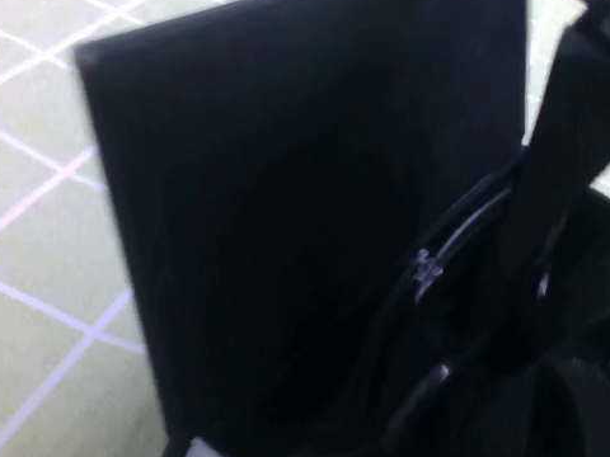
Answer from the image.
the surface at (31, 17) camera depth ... 0.270 m
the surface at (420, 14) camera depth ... 0.169 m
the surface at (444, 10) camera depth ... 0.178 m
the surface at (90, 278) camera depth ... 0.196 m
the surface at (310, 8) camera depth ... 0.136 m
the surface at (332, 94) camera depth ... 0.146 m
